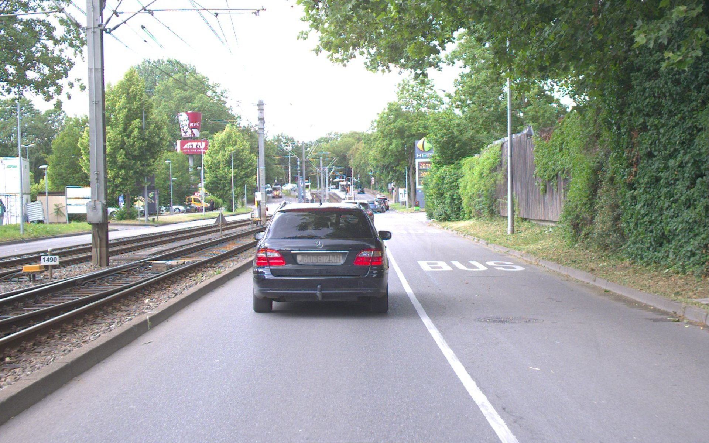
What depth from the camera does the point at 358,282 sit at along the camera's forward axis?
50.3ft

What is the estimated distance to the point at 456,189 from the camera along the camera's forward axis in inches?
2765

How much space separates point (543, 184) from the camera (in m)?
43.4

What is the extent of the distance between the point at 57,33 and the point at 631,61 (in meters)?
35.0

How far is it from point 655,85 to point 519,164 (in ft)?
93.0

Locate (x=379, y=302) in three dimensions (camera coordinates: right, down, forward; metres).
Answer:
(0.33, 1.06, 15.76)

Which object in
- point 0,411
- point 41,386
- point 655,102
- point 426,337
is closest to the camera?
point 0,411

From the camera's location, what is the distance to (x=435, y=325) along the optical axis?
1543 cm

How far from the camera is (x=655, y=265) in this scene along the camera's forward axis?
22309mm

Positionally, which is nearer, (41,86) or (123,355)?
(123,355)

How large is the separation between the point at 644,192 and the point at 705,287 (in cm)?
494

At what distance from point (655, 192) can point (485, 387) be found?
12.7m

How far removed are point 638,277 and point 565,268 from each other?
5.24 m

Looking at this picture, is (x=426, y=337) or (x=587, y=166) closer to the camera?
(x=426, y=337)

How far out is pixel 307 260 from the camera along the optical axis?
49.0 ft

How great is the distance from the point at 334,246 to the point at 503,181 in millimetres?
38454

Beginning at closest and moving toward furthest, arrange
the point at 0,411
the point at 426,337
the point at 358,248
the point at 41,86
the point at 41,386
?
1. the point at 0,411
2. the point at 41,386
3. the point at 426,337
4. the point at 358,248
5. the point at 41,86

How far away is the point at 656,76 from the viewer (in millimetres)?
22066

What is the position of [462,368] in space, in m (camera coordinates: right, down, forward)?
(1.02, 1.39, 11.64)

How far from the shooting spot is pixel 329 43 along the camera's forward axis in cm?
2524

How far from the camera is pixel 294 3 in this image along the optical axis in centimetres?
2094

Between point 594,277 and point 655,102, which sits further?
point 594,277

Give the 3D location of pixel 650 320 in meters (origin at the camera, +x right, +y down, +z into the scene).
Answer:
(3.82, 1.32, 16.24)
